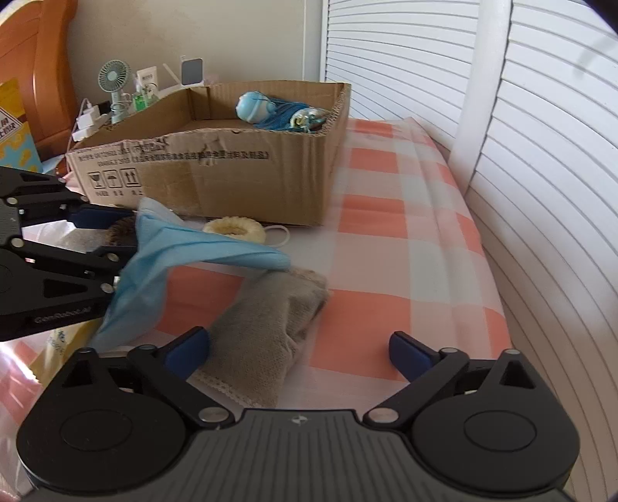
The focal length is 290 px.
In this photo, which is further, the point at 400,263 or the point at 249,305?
the point at 400,263

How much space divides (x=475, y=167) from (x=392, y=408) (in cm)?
34.6

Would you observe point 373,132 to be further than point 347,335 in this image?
Yes

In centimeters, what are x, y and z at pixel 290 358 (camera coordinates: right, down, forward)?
(-0.6, 4.7, 13.7)

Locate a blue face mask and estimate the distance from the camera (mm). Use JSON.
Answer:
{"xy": [185, 254], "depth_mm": 123}

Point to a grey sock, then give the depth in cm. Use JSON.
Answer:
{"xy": [262, 328], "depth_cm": 13.9}

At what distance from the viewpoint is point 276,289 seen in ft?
0.506

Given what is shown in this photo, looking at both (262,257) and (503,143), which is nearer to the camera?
(262,257)

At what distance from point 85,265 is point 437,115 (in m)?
0.488

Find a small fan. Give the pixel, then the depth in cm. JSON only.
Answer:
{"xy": [114, 83], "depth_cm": 55.9}

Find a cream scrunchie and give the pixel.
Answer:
[233, 229]

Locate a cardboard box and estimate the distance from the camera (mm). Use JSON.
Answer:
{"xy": [240, 178], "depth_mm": 194}

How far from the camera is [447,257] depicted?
20.6cm

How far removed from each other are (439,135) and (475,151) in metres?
0.126

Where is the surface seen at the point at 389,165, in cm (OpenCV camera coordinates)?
(9.9, -11.2, 30.7)

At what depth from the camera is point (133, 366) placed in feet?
0.253

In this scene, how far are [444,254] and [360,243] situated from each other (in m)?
0.069

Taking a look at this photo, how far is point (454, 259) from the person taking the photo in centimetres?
20.5

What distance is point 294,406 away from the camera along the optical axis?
132mm

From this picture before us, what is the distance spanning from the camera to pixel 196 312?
170 mm

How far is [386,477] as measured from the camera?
4.2cm

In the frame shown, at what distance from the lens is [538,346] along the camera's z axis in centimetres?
23.7
